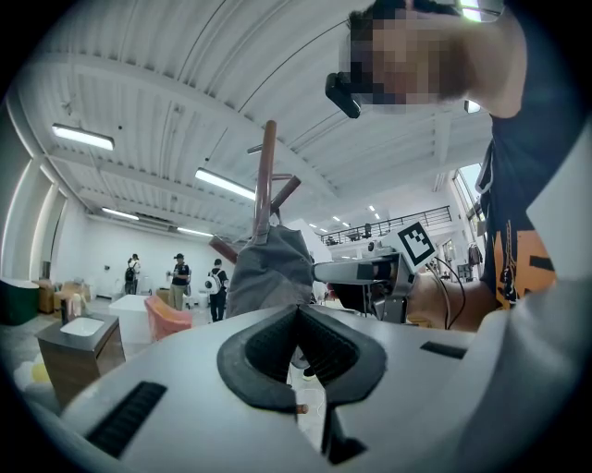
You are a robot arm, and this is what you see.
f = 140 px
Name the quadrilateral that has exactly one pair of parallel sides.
A trapezoid (trapezium)
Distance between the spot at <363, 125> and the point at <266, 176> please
approx. 183 cm
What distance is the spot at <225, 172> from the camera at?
approx. 210 cm
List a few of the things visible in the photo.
People, ceiling lights, a grey bag, a railing, a pink chair
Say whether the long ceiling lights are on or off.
The long ceiling lights are on.
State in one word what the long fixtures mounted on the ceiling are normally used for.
Lighting
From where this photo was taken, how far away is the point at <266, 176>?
approx. 29 cm
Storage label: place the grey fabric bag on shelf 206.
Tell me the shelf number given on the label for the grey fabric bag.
The grey fabric bag goes on shelf 206.
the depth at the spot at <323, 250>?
approx. 624 cm
